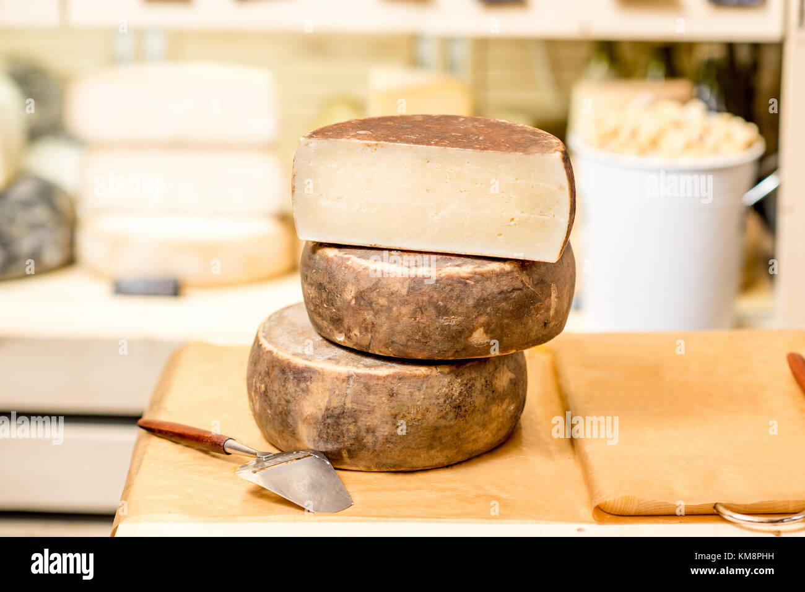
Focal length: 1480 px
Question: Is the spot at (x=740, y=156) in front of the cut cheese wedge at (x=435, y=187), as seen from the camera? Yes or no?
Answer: no

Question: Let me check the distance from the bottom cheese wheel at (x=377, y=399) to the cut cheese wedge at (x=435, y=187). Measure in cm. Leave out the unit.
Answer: 20.2

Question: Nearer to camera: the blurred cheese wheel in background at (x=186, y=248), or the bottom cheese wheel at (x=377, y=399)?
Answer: bottom cheese wheel

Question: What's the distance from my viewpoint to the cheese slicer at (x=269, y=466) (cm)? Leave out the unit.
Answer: 134.3

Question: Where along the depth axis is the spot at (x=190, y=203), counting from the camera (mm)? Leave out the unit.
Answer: 2232

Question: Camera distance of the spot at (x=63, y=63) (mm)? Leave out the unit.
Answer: 2513

